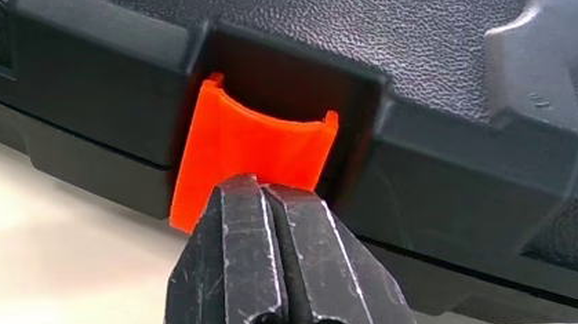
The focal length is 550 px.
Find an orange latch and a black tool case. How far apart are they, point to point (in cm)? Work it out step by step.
Orange latch: pixel (233, 141), depth ≈ 10.8 cm
Black tool case: pixel (46, 0), depth ≈ 10.9 cm
Gap across the image ≈ 4.7 cm
Depth gap = 10.9 - 10.8 = 0.1 cm
Distance = √(gap across the image² + depth gap²) = √(4.7² + 0.1²) = 4.7 cm
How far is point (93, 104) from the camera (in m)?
0.12
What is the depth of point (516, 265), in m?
0.11
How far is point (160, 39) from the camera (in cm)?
10.6
